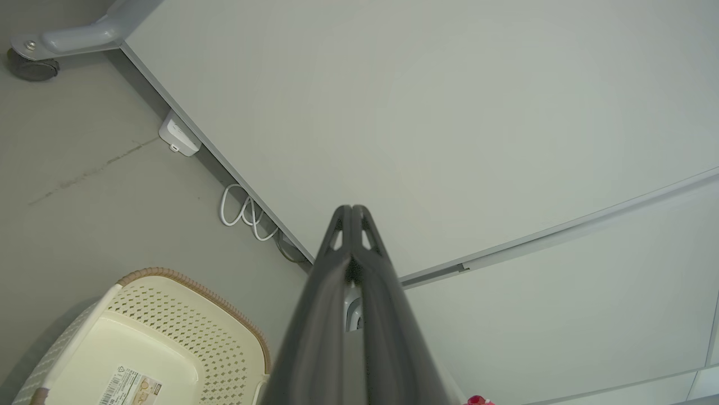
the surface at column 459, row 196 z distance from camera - 735 mm
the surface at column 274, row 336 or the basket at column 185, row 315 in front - the basket at column 185, row 315
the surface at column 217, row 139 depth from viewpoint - 673 mm
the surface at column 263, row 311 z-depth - 719 mm
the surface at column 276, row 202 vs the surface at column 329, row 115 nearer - the surface at column 329, row 115
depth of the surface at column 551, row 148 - 649 mm
